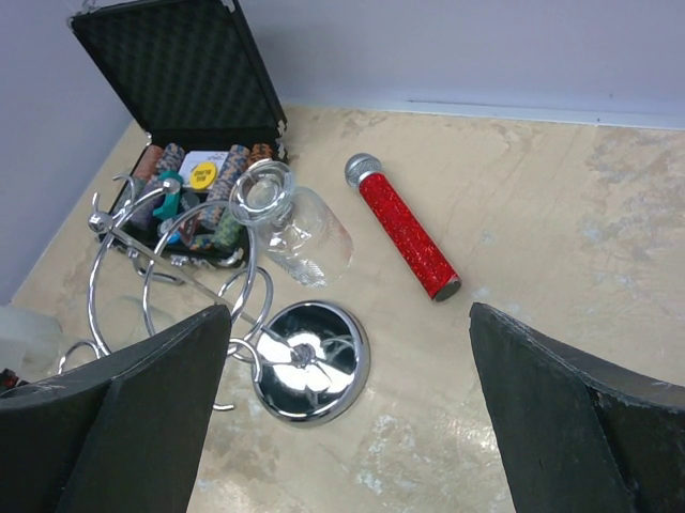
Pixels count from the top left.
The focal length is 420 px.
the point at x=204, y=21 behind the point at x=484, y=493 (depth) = 14.7 cm.
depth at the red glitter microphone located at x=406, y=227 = 49.9 cm.
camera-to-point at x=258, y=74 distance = 57.2 cm.
